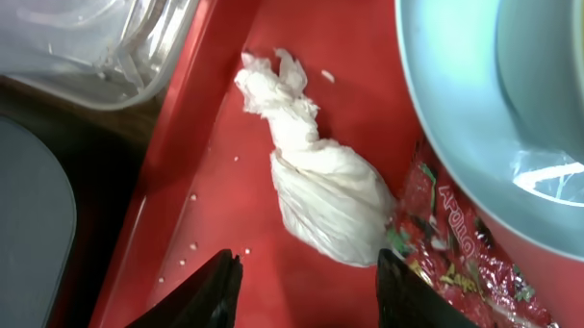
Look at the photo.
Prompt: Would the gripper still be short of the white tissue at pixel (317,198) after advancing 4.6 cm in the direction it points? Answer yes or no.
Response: no

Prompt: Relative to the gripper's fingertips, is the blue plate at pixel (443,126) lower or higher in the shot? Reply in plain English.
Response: In the shot, the blue plate at pixel (443,126) appears higher than the gripper's fingertips.

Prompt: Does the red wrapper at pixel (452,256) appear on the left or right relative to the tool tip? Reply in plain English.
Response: The red wrapper at pixel (452,256) lies to the gripper's right.

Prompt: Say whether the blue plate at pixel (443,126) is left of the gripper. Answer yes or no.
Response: no

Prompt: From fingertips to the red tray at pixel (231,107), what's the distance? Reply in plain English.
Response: From the fingertips, the distance to the red tray at pixel (231,107) comes to 6.3 cm.

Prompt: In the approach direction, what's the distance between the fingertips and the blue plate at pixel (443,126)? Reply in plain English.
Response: To be level with the blue plate at pixel (443,126), the gripper must still advance 3.2 cm.

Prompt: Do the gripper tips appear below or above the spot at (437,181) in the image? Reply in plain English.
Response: In the image, the gripper tips are below the spot at (437,181).

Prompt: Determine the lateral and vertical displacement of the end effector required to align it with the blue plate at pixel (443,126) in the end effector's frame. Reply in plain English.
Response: The alignment correction needed for the blue plate at pixel (443,126) in the tool frame is 4.8 cm right and 3.3 cm up.

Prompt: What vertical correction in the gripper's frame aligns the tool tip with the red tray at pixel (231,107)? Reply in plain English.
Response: In the gripper's frame, the vertical correction needed to align with the red tray at pixel (231,107) is 3.7 cm up.

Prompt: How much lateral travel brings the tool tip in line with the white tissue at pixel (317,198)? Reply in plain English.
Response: Relative to the jaws, the side-to-side position of the white tissue at pixel (317,198) is 0.4 cm right.

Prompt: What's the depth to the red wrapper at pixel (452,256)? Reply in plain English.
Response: Measured from the camera, the red wrapper at pixel (452,256) is 11.5 cm away.

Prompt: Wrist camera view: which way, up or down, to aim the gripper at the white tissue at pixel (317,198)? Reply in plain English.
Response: For pointing at the white tissue at pixel (317,198), the required shift in the wrist image is up.

